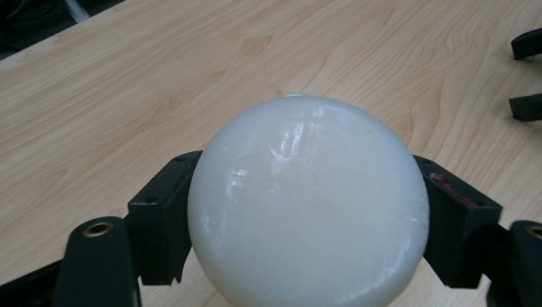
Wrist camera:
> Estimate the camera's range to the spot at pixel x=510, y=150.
8.8 inches.
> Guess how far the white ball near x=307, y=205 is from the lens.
2.7 inches.
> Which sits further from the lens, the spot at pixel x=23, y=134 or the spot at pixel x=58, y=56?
The spot at pixel x=58, y=56.
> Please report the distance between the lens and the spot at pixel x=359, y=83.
10.3 inches.
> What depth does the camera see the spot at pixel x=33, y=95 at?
10.5 inches.
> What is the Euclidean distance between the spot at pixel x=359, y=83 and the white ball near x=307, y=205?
8.7 inches.
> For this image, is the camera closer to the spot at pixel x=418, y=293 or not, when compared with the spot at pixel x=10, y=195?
Yes.
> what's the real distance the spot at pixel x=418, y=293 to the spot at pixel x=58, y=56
15.4 inches.
